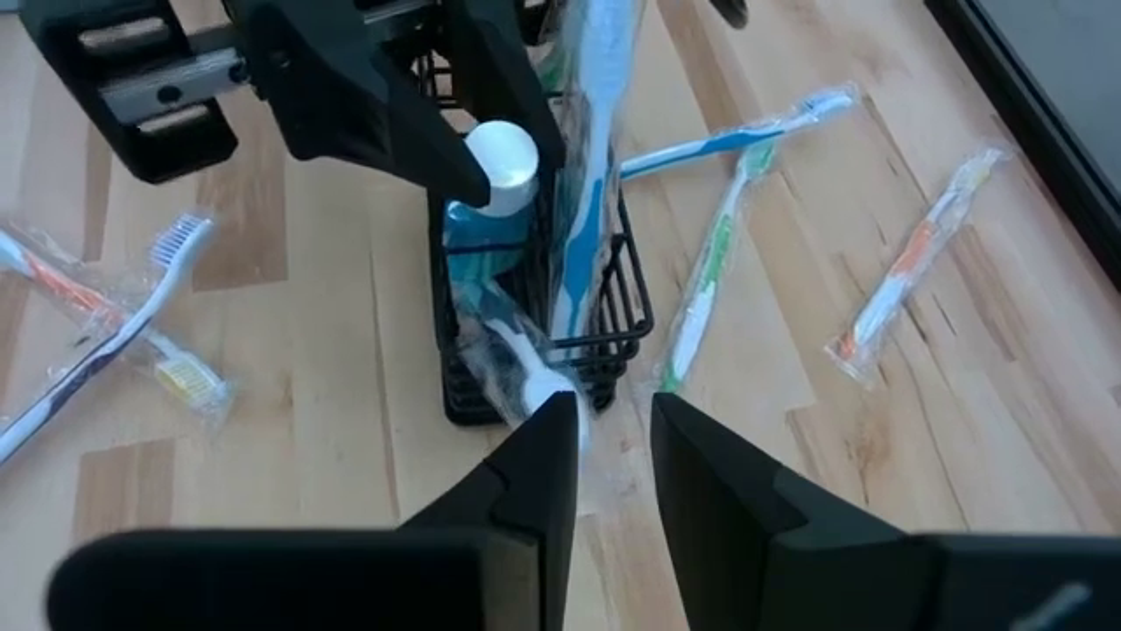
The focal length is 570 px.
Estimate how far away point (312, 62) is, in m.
0.16
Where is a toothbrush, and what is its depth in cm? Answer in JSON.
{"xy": [177, 248], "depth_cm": 27.6}
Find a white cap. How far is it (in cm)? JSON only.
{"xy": [500, 142], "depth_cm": 16.7}
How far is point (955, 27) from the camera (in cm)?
43.6
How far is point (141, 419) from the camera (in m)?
0.26
